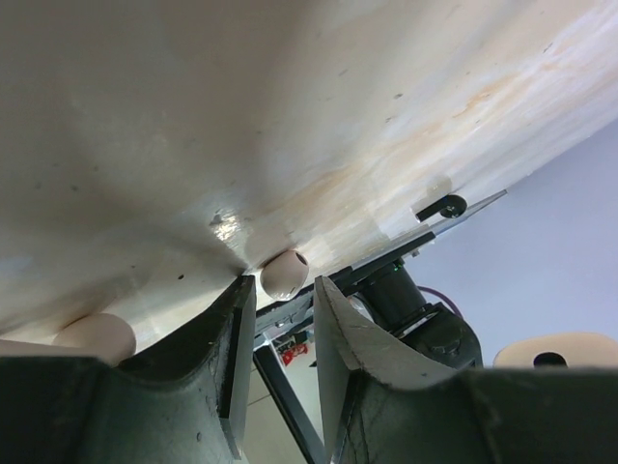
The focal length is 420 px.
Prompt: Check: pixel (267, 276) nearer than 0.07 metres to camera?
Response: no

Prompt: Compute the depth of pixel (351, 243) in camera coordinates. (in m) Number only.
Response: 0.229

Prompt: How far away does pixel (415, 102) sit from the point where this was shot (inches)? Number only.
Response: 3.3

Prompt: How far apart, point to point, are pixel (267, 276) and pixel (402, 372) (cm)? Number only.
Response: 8.3

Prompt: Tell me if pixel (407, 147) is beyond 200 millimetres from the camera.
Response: no

